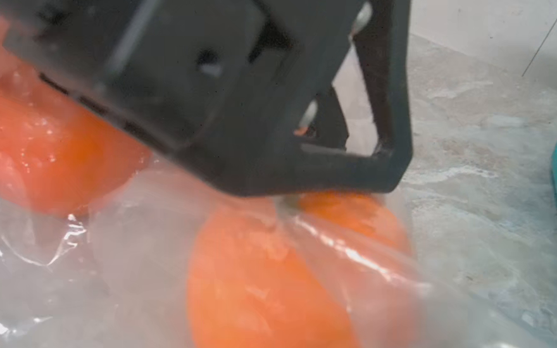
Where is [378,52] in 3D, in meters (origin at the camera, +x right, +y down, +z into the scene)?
(0.023, -0.026, 0.102)

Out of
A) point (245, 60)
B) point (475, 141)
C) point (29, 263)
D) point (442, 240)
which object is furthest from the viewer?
point (475, 141)

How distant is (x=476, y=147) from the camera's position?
304 millimetres

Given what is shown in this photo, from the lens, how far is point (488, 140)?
0.312 meters

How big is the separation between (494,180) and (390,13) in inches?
8.74

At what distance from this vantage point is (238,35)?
6.6 cm

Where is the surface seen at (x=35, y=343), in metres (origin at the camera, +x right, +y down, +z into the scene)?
(-0.091, 0.060, 0.154)

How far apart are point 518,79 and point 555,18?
0.057 metres

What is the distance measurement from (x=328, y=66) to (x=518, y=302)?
0.610ft

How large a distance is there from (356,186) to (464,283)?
12.7cm

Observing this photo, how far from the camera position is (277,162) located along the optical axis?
0.283 ft

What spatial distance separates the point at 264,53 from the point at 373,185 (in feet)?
0.206

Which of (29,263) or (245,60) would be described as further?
(29,263)

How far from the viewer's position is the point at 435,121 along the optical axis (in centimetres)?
31.9

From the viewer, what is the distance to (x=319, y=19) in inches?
3.03

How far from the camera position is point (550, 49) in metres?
0.397

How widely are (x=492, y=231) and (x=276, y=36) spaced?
0.707 feet

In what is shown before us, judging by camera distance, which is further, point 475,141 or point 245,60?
point 475,141

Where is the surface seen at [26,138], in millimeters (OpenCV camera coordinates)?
(-81, -10, 136)

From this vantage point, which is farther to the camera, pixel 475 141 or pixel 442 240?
pixel 475 141

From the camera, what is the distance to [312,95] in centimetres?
8.3

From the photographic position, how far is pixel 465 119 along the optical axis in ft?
1.077

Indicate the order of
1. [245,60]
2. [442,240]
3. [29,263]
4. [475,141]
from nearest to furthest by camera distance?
[245,60] < [29,263] < [442,240] < [475,141]
